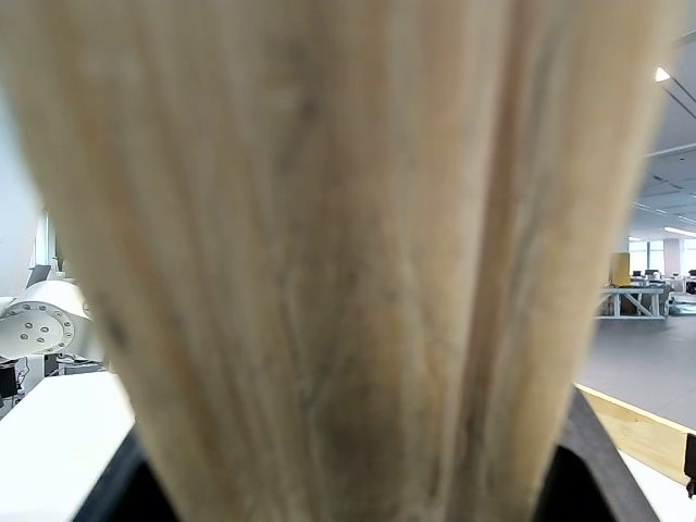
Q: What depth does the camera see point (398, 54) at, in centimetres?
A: Depth: 4.0 cm.
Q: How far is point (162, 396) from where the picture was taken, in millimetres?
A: 50 mm from the camera.
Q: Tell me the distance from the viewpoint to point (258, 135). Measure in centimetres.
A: 4.2 cm, roughly.
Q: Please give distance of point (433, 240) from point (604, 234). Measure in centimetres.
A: About 2.4 cm apart.
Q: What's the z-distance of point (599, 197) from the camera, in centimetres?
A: The camera is 4.6 cm from point (599, 197).
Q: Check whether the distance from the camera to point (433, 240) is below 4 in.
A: Yep
